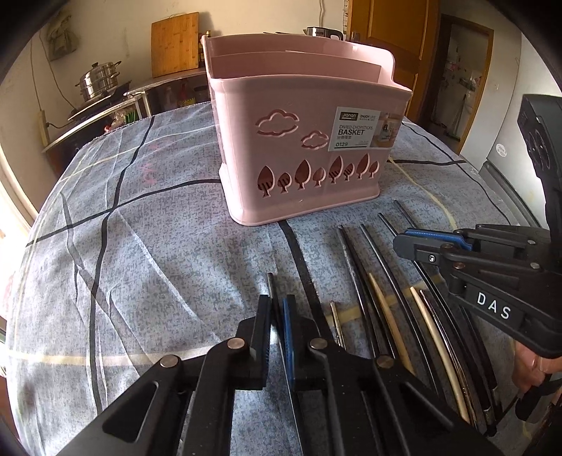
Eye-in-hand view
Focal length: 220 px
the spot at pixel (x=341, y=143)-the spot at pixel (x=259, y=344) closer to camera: the spot at pixel (x=259, y=344)
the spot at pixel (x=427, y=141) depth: 11.7 in
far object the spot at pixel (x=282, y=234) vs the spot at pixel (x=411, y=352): the spot at pixel (x=282, y=234)
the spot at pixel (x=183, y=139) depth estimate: 9.9 in
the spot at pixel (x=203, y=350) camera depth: 4.2 in
